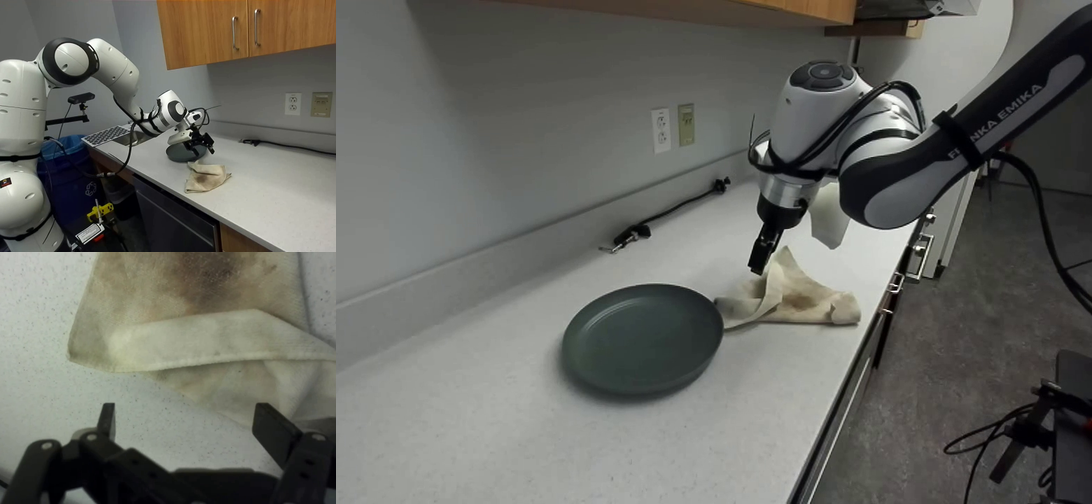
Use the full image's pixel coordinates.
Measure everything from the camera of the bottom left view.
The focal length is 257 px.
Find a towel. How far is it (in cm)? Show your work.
Position in the image: (132, 291)
Edges: (74, 319), (328, 344)
Size in pixels = sqrt((328 - 74)^2 + (344 - 319)^2) = 255 px
True size ≈ 20.7 cm
Distance from the camera = focal length * true size / size in pixels = 257 * 20.7 / 255 = 20.9 cm
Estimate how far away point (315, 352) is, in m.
0.18
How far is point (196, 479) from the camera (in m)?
0.09
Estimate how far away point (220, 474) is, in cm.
9.4
